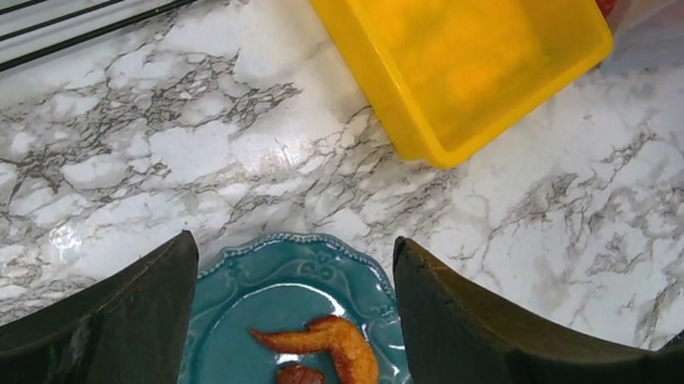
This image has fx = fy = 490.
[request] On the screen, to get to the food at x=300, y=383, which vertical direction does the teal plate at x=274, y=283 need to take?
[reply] Down.
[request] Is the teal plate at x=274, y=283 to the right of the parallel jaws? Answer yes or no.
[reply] No.
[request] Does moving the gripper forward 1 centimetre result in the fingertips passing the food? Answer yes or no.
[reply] No.
